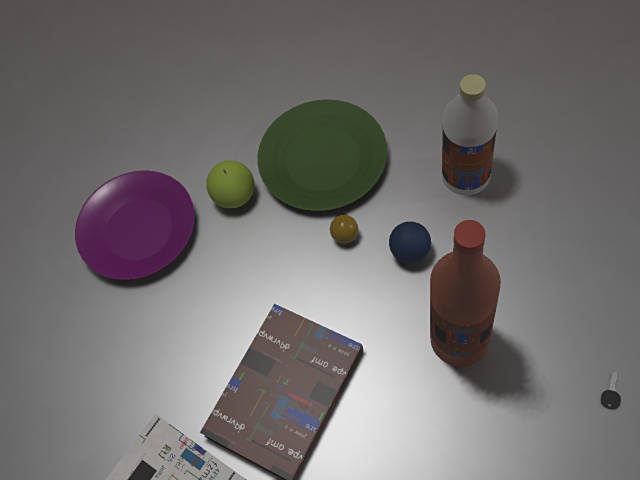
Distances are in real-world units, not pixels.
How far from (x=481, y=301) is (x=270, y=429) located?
1.055 feet

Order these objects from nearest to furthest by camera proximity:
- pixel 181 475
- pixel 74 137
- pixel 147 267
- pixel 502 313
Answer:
1. pixel 181 475
2. pixel 502 313
3. pixel 147 267
4. pixel 74 137

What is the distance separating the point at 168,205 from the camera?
1.177 meters

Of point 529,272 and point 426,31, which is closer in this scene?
point 529,272

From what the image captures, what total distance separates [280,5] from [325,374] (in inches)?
25.47

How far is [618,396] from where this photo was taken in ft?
3.213

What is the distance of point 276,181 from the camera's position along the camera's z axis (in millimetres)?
1164

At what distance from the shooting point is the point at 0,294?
1153 millimetres

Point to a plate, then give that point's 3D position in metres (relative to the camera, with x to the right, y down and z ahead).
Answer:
[322,155], at (0.004, -0.125, 1.186)

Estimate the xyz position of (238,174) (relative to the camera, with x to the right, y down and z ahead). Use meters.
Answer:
(-0.114, -0.092, 1.123)

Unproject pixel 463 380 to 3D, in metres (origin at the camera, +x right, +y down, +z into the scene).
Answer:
(0.181, 0.178, 1.015)

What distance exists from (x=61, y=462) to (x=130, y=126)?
20.38 inches

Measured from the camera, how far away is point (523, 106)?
1186 millimetres

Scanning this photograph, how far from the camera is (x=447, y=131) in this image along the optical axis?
1.021m

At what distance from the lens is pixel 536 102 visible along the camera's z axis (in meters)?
1.186

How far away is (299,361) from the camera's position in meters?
1.028

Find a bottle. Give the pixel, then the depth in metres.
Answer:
[463,298], 0.844 metres

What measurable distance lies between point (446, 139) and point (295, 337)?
323 mm

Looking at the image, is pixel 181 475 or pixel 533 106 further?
pixel 533 106
